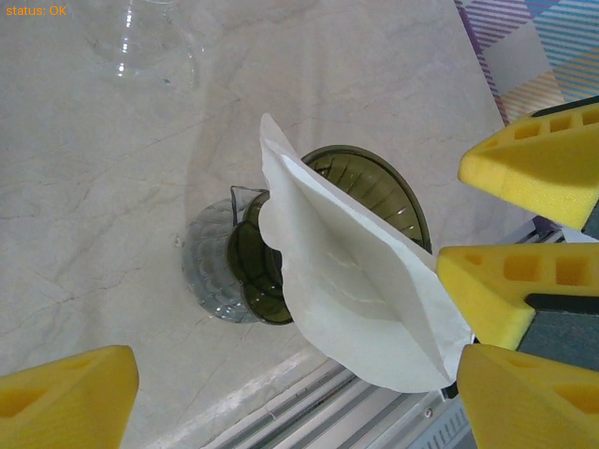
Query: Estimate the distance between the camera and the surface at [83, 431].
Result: 7.1 centimetres
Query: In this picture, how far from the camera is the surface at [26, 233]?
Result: 26.4 centimetres
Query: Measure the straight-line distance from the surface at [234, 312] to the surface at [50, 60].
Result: 25.3 centimetres
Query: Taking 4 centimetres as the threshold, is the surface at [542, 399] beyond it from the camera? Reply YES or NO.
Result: YES
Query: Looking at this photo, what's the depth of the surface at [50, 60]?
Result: 29.5 centimetres
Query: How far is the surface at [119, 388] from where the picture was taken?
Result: 8.5 centimetres
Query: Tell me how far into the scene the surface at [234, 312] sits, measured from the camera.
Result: 29.6 centimetres
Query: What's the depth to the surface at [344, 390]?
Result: 36.9 centimetres
